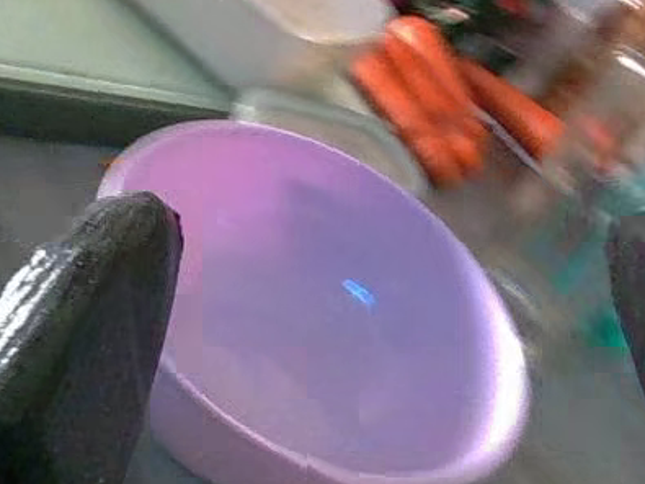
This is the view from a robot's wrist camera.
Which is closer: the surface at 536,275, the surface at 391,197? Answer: The surface at 391,197.
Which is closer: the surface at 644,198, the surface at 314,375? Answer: The surface at 314,375.
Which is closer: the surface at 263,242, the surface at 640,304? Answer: The surface at 640,304.
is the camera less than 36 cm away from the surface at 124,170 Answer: Yes.
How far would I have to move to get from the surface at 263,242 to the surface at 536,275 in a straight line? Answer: 13.5 cm.
